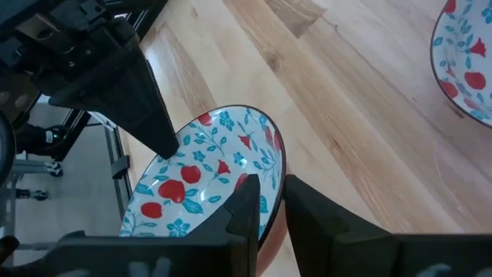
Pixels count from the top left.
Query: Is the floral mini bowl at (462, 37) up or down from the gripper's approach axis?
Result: Shift up.
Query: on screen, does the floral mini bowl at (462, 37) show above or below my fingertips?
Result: The floral mini bowl at (462, 37) appears above the fingertips in the 2D image.
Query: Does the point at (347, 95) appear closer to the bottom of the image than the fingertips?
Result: No.
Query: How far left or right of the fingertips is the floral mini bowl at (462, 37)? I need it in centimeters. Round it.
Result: Close to 13 cm to the right.
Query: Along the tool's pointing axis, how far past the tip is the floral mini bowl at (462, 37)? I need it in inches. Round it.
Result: Roughly 3 in.
